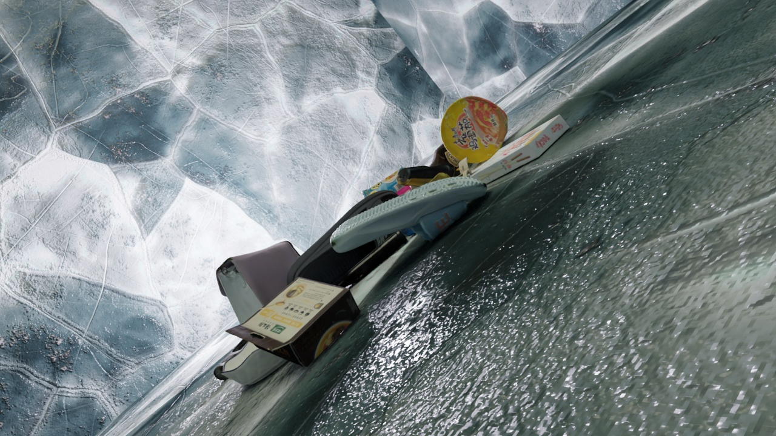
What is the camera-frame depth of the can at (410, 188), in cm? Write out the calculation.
Edge pixels: (441, 172), (403, 232)
True span across the view ~ 12.4 cm
Apparent span = sqrt((441 - 403)**2 + (232 - 172)**2) = 71 px
Focal length ~ 560 px
Depth = focal length * true span / apparent span = 560 * 12.4 / 71 = 97.8 cm
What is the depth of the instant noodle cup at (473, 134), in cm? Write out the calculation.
Edge pixels: (440, 129), (507, 129)
True span across the view ~ 14.4 cm
Apparent span = 507 - 440 = 67 px
Depth = focal length * true span / apparent span = 560 * 14.4 / 67 = 120.4 cm
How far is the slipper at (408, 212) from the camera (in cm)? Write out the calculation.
Edge pixels: (335, 251), (486, 186)
True span across the view ~ 23.5 cm
Apparent span = sqrt((486 - 335)**2 + (251 - 186)**2) = 164 px
Depth = focal length * true span / apparent span = 560 * 23.5 / 164 = 80.2 cm
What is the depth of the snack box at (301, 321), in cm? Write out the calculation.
Edge pixels: (226, 331), (359, 309)
True span across the view ~ 16.9 cm
Apparent span = sqrt((359 - 226)**2 + (331 - 309)**2) = 135 px
Depth = focal length * true span / apparent span = 560 * 16.9 / 135 = 70.1 cm
